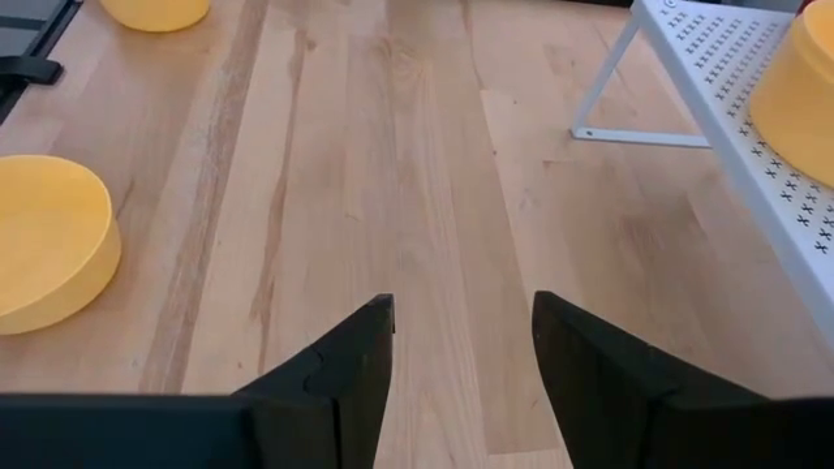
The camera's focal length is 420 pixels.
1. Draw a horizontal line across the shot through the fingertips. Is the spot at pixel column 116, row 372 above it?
no
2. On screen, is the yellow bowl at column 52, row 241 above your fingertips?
yes
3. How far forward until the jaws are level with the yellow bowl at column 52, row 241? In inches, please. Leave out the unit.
6.7
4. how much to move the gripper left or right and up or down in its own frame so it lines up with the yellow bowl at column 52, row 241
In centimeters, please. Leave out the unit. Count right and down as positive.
(-26.2, 4.8)
